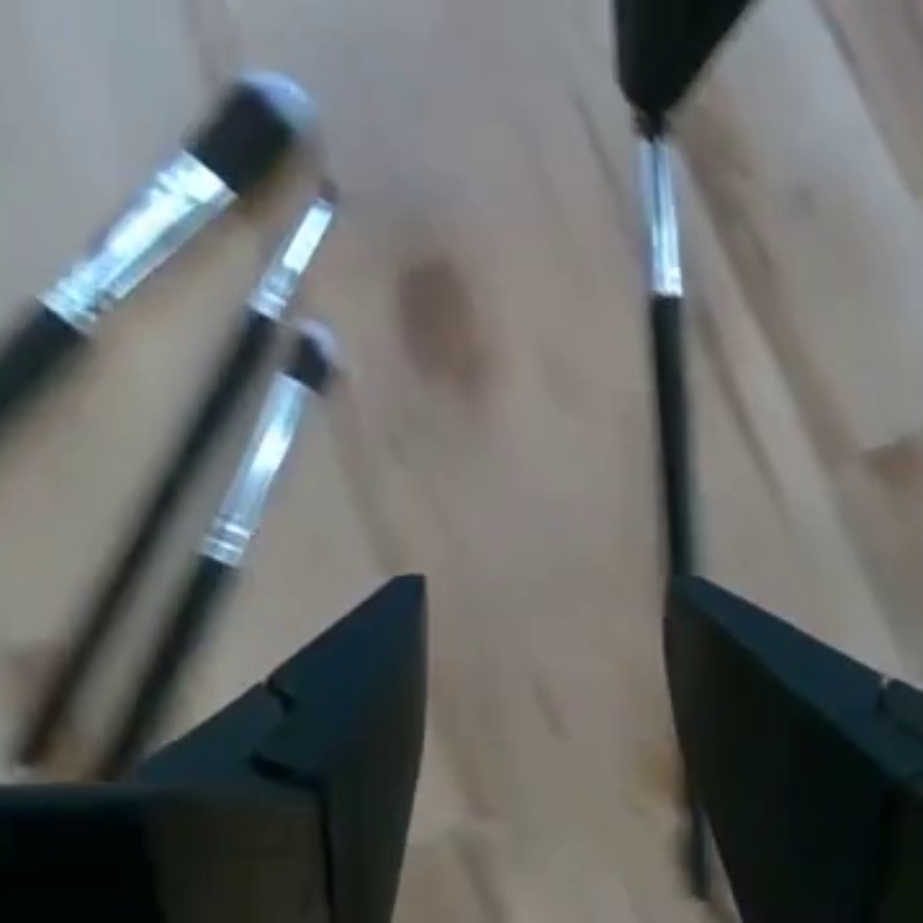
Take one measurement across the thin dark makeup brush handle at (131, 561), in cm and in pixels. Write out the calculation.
Physical span ≈ 10.6 cm
Endpoints: (22, 765), (264, 317)
Span in pixels = √((264 - 22)² + (765 - 317)²) = 509 px
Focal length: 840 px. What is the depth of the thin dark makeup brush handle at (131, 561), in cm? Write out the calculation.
Distance = focal length × physical span / span in pixels = 840 × 10.6 / 509 = 17.5 cm
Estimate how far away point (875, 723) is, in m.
0.07
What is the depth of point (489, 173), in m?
0.19
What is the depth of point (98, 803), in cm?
3.5
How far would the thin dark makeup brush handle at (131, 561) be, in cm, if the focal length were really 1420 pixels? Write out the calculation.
Distance = focal length × physical span / span in pixels = 1420 × 10.6 / 509 = 29.6 cm
